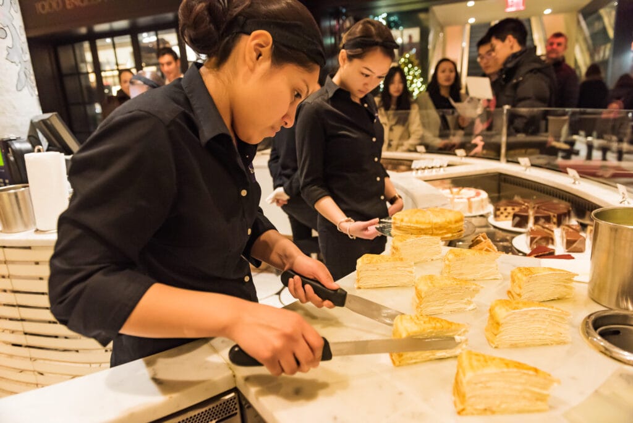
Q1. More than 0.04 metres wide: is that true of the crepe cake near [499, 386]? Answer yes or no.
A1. Yes.

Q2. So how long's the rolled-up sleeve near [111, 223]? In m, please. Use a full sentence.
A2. Measured end to end, the rolled-up sleeve near [111, 223] is approximately 0.289 metres.

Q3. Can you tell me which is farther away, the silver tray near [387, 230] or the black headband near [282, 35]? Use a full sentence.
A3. In terms of distance to the camera, between the silver tray near [387, 230] and the black headband near [282, 35] the larger belongs to the silver tray.

